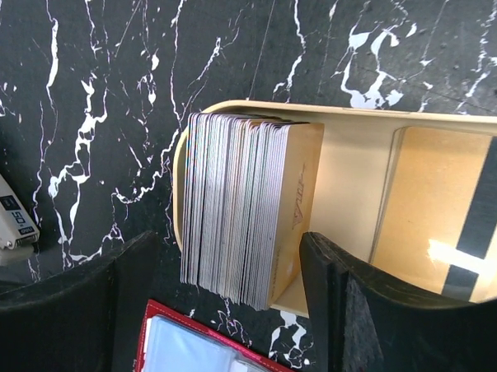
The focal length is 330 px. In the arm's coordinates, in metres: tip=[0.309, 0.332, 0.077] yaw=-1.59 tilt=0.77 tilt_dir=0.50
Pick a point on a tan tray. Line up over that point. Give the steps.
Tan tray: pixel (358, 135)
Spot straight below the gripper: (228, 237)
Gap right in the image ~ 0.048 m
Gap up in the image ~ 0.046 m
Image right, in the arm's axes = (cos(yaw), sin(yaw)) = (cos(-1.59), sin(-1.59)) = (-0.019, -1.000)
Image up, in the arm's axes = (-sin(yaw), cos(yaw)) = (1.000, -0.019)
Move = gap right * image right + gap up * image up = 0.048 * (-0.019, -1.000) + 0.046 * (1.000, -0.019) = (0.045, -0.049) m
New position = tip + move = (0.309, 0.332) + (0.045, -0.049) = (0.354, 0.283) m
Length of the move = sqrt(0.045**2 + (-0.049)**2) = 0.067 m
Lined up to begin with (within 0.02 m)? 0.067 >= 0.02, so no
